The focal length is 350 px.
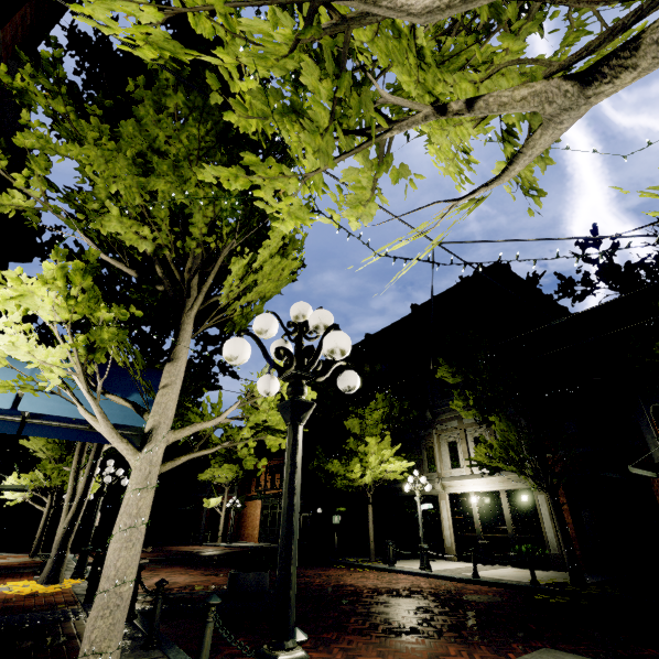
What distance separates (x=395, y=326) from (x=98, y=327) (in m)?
22.3

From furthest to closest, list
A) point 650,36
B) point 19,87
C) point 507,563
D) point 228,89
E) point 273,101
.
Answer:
1. point 507,563
2. point 228,89
3. point 19,87
4. point 273,101
5. point 650,36

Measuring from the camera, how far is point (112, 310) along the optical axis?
153 inches

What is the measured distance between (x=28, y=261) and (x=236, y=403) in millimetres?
7434

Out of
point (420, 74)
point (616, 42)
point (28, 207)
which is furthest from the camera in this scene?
point (28, 207)

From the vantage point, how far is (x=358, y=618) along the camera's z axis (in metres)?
7.35

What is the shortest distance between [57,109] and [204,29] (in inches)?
148

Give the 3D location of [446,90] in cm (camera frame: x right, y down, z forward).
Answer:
(71, -144, 213)

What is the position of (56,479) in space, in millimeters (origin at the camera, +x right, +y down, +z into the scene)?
(-13793, 7622, 18108)

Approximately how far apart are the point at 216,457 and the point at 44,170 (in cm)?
3345

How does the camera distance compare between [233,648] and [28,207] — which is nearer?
[28,207]

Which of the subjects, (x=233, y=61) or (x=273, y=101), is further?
(x=273, y=101)

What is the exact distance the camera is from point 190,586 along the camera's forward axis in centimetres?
1110

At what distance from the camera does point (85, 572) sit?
41.6 feet

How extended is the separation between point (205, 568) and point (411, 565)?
9.07 metres

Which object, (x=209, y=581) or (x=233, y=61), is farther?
(x=209, y=581)

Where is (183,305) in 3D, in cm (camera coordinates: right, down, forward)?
(-221, -36, 542)

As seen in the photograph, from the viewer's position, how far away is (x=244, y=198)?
5173mm

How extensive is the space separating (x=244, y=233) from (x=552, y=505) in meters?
12.4

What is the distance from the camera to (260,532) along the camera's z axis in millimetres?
31430

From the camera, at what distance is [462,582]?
11.7 metres

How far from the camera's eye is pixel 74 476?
12.2m

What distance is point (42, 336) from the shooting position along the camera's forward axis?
13.8 meters
